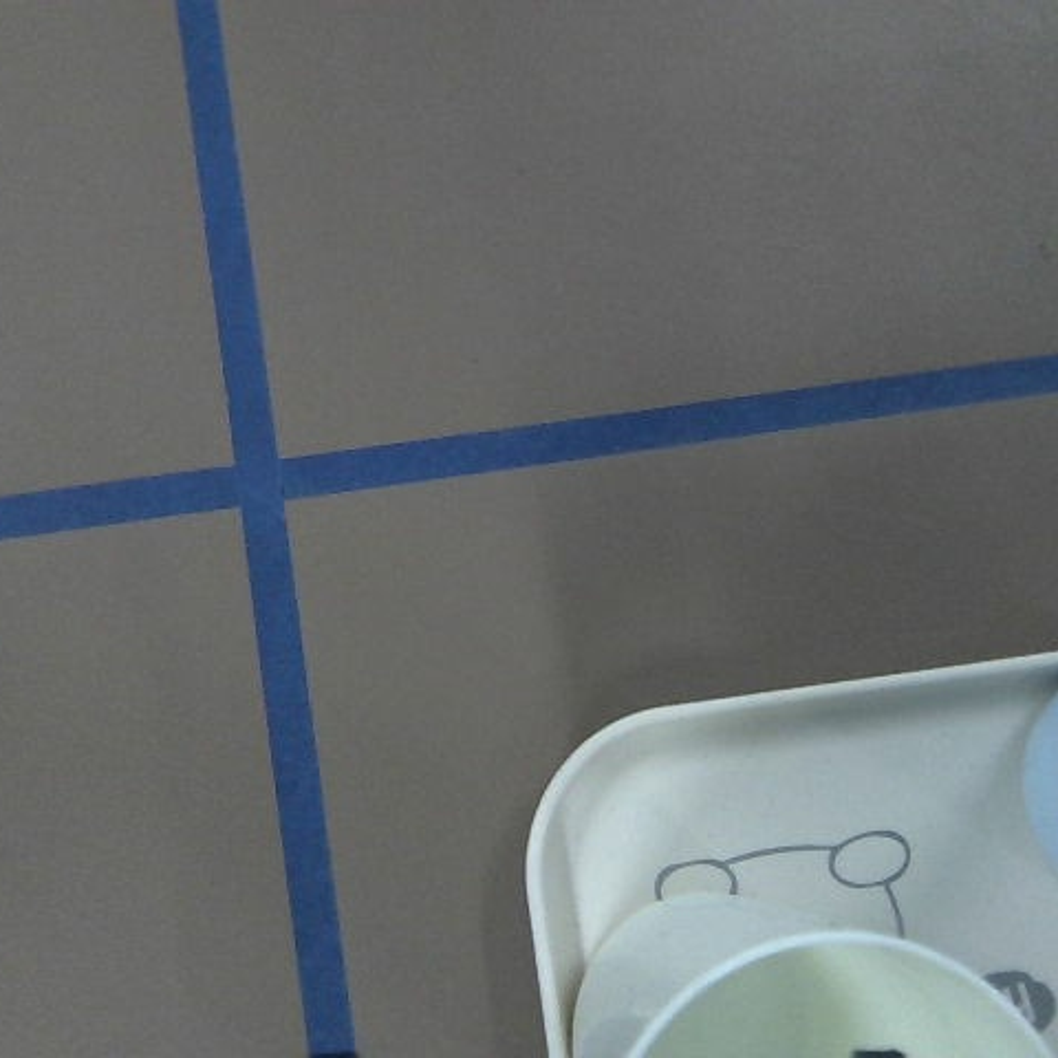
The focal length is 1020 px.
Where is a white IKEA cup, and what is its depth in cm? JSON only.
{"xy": [710, 975], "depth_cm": 17.3}
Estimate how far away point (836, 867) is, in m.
0.235
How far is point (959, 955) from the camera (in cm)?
23.5
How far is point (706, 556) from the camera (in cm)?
24.6
